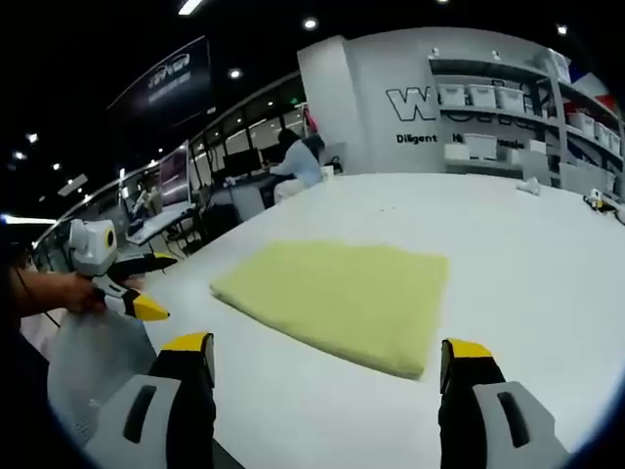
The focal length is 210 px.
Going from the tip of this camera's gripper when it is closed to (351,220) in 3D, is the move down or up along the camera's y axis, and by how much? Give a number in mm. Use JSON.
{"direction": "up", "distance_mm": 119}

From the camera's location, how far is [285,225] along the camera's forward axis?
0.608 meters

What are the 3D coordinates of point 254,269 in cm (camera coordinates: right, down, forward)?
(-13.9, 4.9, 39.7)

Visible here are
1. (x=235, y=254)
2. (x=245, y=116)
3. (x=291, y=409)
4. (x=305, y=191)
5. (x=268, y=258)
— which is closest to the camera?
(x=291, y=409)

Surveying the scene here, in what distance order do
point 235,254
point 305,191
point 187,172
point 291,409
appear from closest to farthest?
1. point 291,409
2. point 235,254
3. point 187,172
4. point 305,191

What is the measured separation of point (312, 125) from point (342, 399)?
2.847 metres

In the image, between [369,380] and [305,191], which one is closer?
[369,380]

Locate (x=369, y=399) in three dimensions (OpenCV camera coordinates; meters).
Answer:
(0.043, 0.144, 0.150)

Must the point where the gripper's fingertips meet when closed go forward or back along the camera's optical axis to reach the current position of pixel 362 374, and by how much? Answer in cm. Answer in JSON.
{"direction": "forward", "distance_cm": 4.8}

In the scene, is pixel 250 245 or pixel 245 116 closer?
pixel 250 245

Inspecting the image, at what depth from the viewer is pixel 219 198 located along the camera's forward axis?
2.521m

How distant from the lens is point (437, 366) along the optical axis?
160 mm

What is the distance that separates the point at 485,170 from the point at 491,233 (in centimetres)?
226.7

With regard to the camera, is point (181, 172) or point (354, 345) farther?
point (181, 172)

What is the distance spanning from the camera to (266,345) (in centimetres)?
23.2

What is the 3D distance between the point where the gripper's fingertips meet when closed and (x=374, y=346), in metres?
0.104

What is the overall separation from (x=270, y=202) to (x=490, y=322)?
91.46 inches

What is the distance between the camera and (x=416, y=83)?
178.2 centimetres

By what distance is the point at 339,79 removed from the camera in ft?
6.542

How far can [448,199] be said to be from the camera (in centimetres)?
55.6

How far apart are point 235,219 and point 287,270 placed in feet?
8.043

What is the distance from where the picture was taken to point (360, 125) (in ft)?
7.367

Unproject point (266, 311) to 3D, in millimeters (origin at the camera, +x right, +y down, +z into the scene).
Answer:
(-85, 98, 286)

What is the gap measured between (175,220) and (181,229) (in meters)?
3.705

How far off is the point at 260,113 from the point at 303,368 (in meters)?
4.514

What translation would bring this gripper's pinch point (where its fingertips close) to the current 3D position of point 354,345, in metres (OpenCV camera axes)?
(0.022, 0.057, 0.083)

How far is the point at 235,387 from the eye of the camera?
0.177 m
